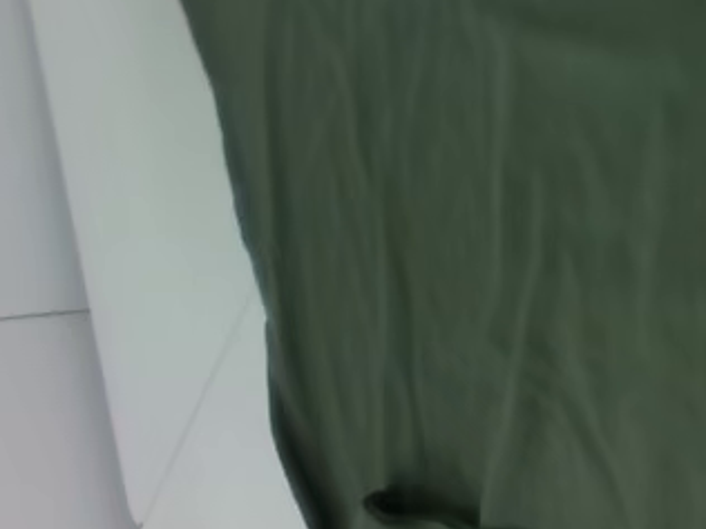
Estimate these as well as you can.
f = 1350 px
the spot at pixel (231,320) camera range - 28.9 in
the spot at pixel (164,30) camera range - 31.9 in
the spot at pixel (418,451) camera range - 19.9 in
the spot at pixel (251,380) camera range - 27.9 in
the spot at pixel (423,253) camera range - 19.2 in
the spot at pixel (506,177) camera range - 16.8 in
